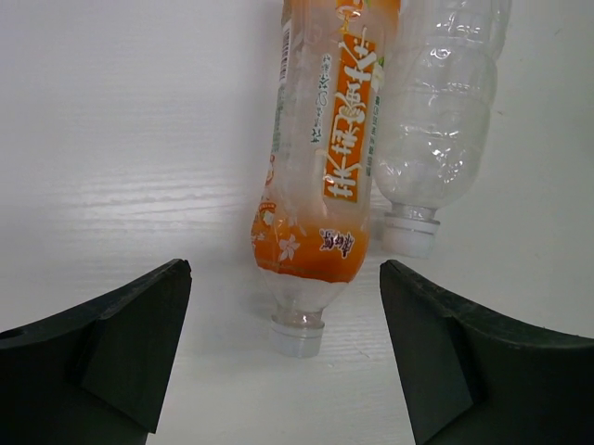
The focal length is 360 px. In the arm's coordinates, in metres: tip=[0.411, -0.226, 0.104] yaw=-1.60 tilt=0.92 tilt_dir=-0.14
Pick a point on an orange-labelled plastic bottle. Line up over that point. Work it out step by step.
Orange-labelled plastic bottle: at (325, 167)
Where the gripper would land: (277, 261)
Offset right in the picture ≈ 0.023 m
Offset up in the picture ≈ 0.047 m
Picture right, in the arm's axes = (cos(yaw), sin(yaw)) = (cos(-1.60), sin(-1.60)) = (-0.029, -1.000)
Picture up, in the arm's axes = (-sin(yaw), cos(yaw)) = (1.000, -0.029)
Move = offset right × picture right + offset up × picture up = 0.023 × (-0.029, -1.000) + 0.047 × (1.000, -0.029) = (0.046, -0.024) m
New position = tip + move = (0.411, -0.226) + (0.046, -0.024) = (0.457, -0.250) m
Length of the move = √(0.046² + (-0.024)²) = 0.052 m
Lined up to begin with (within 0.02 m)? 0.052 ≥ 0.02, so no
